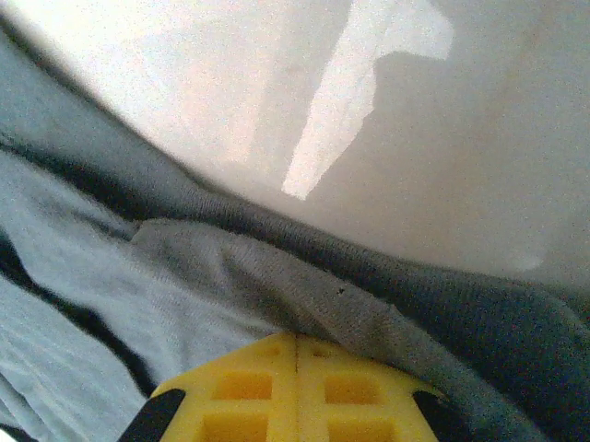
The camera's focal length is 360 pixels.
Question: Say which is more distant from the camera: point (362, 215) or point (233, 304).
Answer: point (233, 304)

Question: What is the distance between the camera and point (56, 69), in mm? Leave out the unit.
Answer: 79

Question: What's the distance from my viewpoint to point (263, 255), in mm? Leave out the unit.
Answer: 77

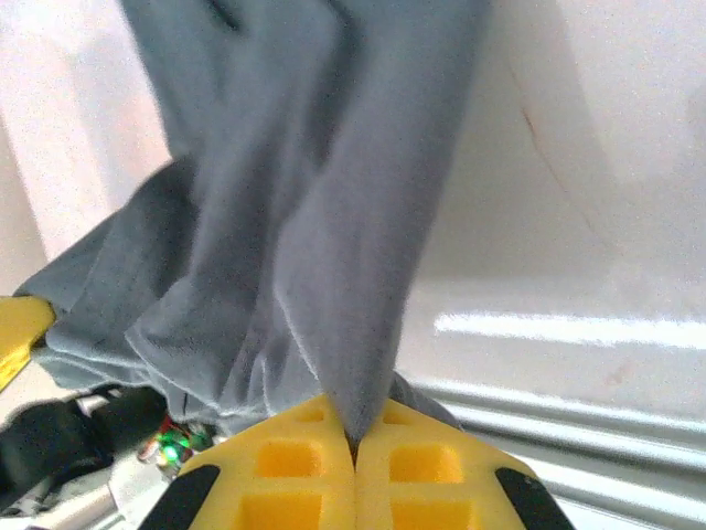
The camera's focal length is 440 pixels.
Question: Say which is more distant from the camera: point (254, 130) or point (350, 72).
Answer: point (254, 130)

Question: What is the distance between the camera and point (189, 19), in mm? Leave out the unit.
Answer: 260

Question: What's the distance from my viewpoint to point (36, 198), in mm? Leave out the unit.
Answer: 574

